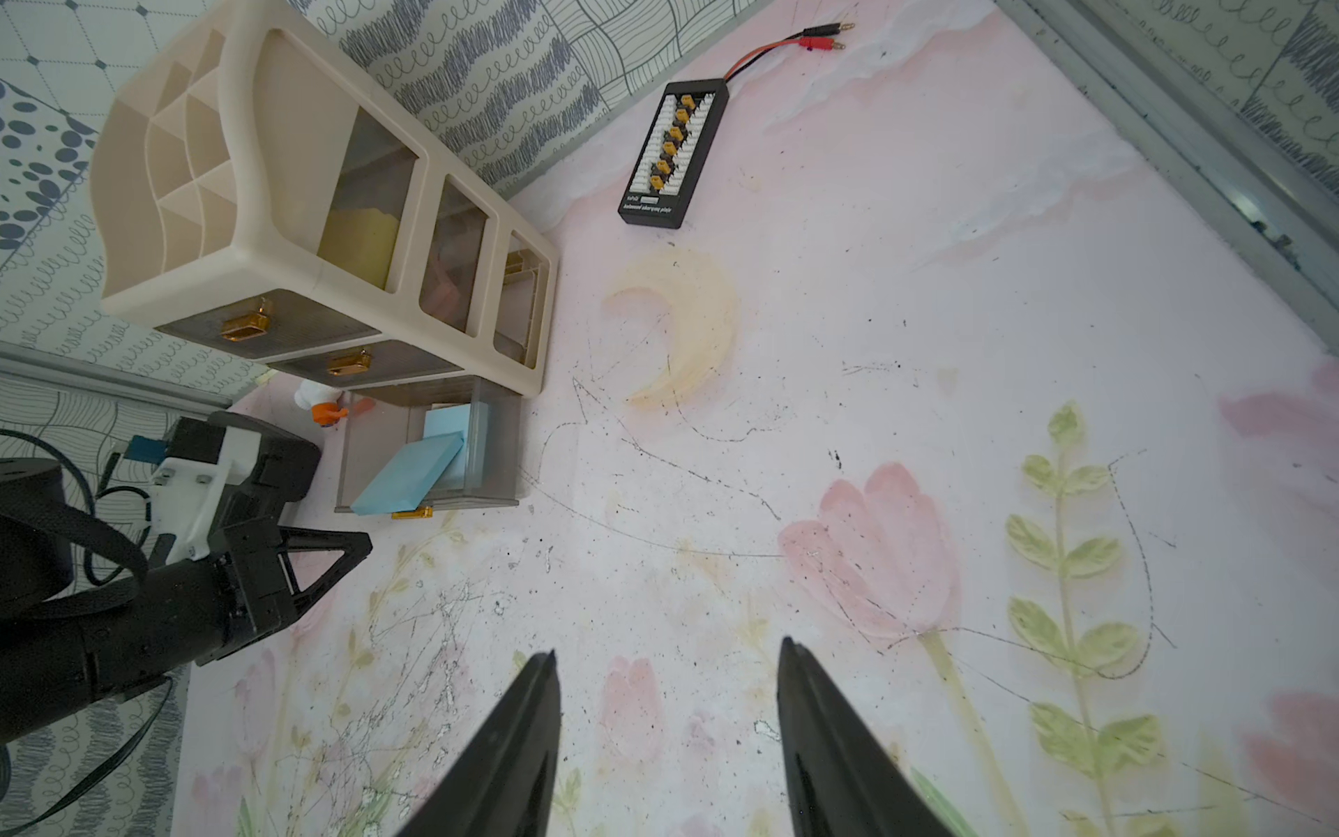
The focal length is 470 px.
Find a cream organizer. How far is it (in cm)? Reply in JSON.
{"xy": [309, 239], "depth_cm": 28.6}
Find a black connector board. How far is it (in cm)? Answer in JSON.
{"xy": [685, 123], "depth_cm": 46.2}
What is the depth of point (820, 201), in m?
0.39
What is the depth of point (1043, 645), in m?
0.26
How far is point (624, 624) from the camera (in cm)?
37.2
